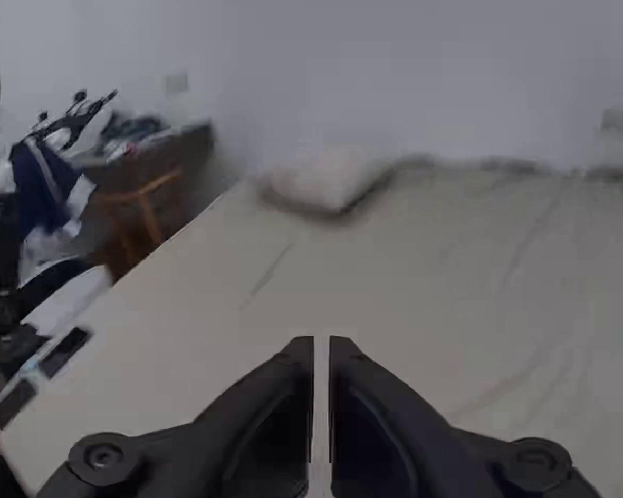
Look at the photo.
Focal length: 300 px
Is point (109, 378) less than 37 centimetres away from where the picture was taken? Nope
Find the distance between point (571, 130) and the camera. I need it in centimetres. 89.8
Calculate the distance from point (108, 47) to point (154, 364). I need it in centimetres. 196.8
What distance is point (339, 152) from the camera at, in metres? 1.313
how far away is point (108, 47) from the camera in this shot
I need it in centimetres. 133.4
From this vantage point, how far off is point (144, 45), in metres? 1.275
